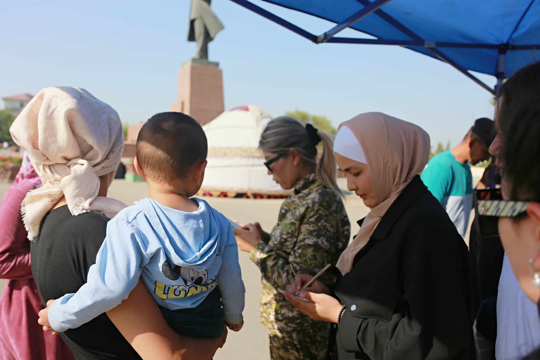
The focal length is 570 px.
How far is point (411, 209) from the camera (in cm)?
155.3
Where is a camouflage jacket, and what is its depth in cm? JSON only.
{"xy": [300, 250], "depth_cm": 194.9}
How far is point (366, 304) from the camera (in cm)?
151.8
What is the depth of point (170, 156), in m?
1.470
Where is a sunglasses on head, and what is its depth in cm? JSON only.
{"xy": [494, 210], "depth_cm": 107.9}
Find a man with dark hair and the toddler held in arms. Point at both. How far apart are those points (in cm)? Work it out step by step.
Man with dark hair: at (458, 172), depth ≈ 315.4 cm
Toddler held in arms: at (165, 243), depth ≈ 139.1 cm
Gap across the image ≈ 132.2 cm
Depth gap = 315.4 − 139.1 = 176.3 cm
Straight-line distance = √(gap across the image² + depth gap²) = √(132.2² + 176.3²) = 220.4 cm
